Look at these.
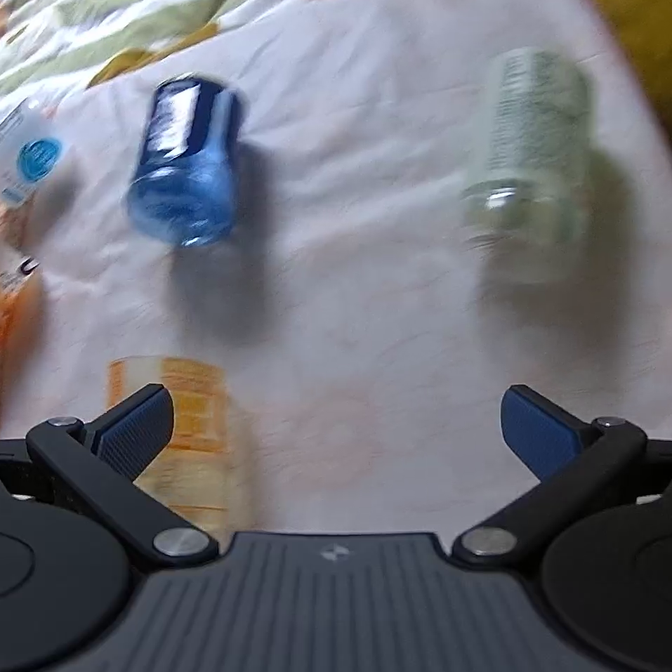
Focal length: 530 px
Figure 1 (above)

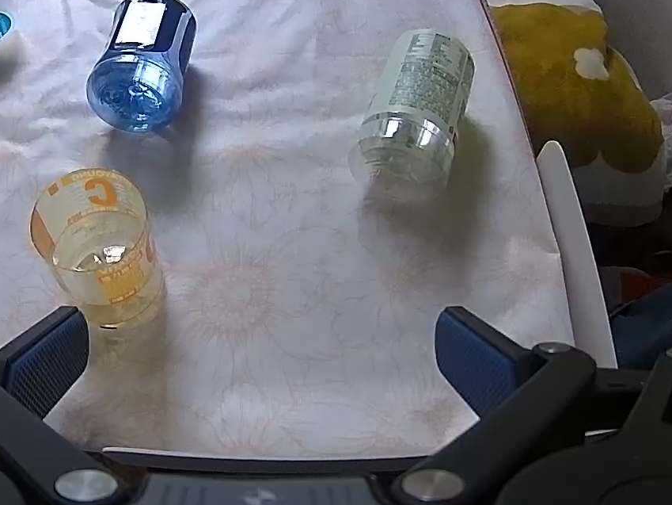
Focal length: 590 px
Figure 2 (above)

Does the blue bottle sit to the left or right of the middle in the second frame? Left.
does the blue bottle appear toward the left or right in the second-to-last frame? Left.
